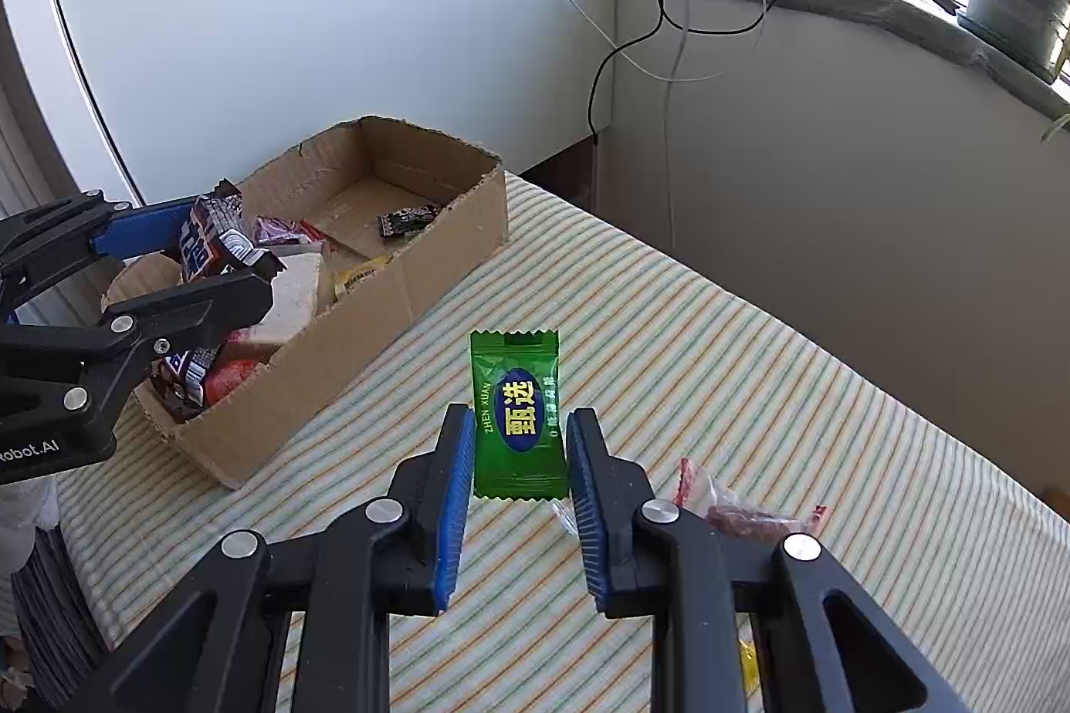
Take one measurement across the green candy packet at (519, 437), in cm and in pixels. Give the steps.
Real span ~ 4.5 cm
Endpoints: (516, 332), (521, 498)
Span in pixels = sqrt((521 - 516)**2 + (498 - 332)**2) = 166 px
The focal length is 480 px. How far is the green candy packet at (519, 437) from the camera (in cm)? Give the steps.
Distance = focal length * real span / span in pixels = 480 * 4.5 / 166 = 13.0 cm
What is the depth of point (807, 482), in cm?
20.0
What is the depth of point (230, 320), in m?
0.125
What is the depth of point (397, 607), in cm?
6.5
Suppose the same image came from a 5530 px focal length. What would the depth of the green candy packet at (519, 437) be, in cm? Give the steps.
Distance = focal length * real span / span in pixels = 5530 * 4.5 / 166 = 149.9 cm
